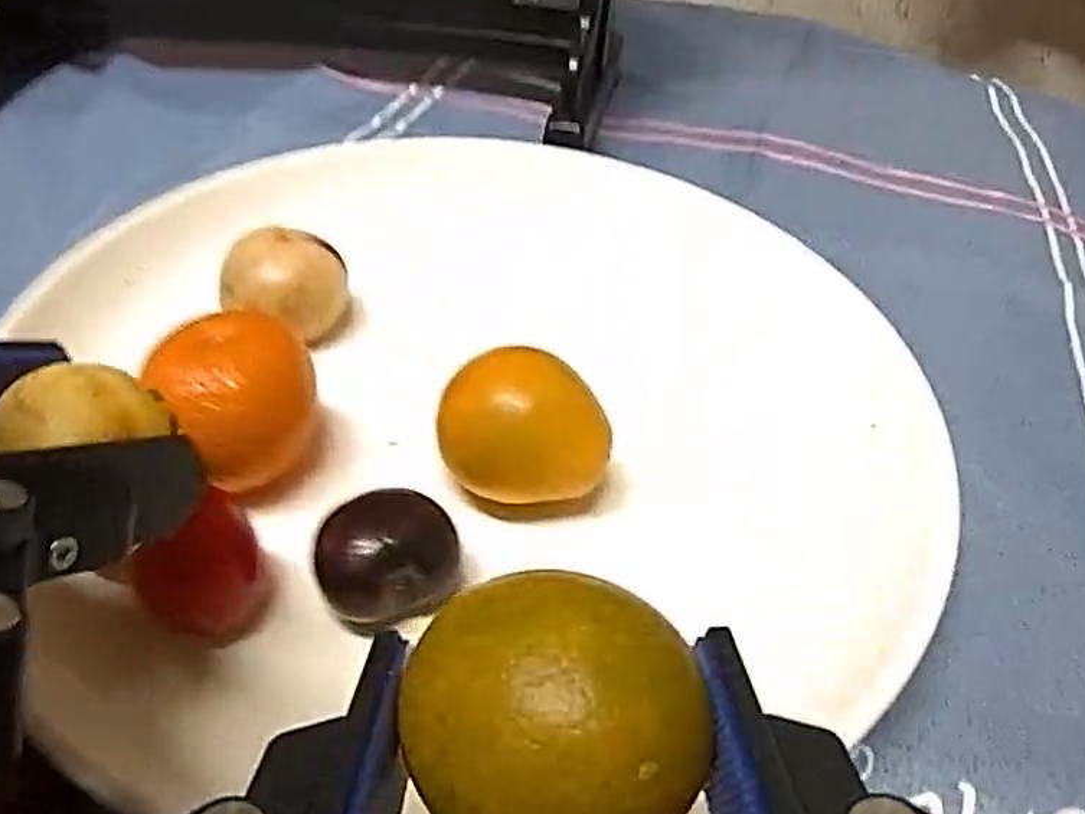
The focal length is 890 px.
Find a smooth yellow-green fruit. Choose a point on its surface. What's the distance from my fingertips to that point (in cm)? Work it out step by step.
Where the fingertips would meet: pixel (566, 674), depth ≈ 12.9 cm
Smooth yellow-green fruit: pixel (551, 715), depth ≈ 9.3 cm
Ahead = object depth - fingertip depth = 9.3 - 12.9 = -3.6 cm
Right of the fingertips ≈ -0.2 cm
Down from the fingertips ≈ -0.6 cm
Distance = sqrt(ahead^2 + right^2 + down^2) = sqrt((-3.6)^2 + (-0.2)^2 + (-0.6)^2) = 3.7 cm
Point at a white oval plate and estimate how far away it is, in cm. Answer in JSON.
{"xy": [774, 500], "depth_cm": 22.4}
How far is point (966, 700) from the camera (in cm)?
18.5
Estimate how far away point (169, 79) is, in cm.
41.3
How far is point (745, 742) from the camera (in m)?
0.09
